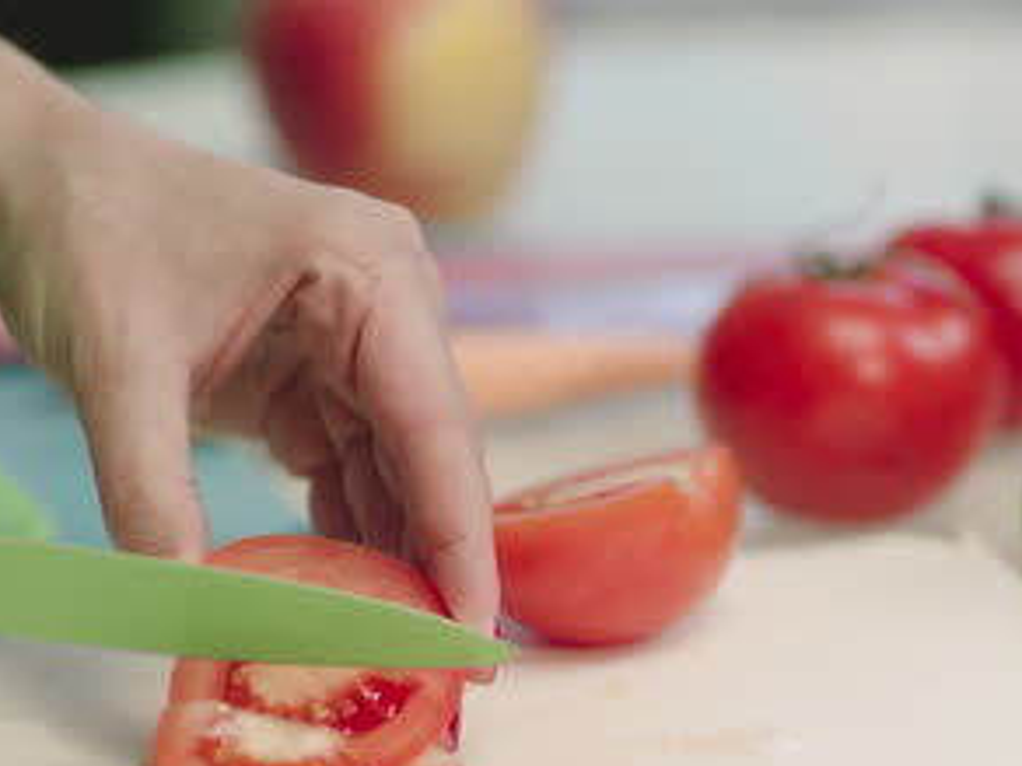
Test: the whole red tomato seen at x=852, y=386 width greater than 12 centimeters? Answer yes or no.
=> No.
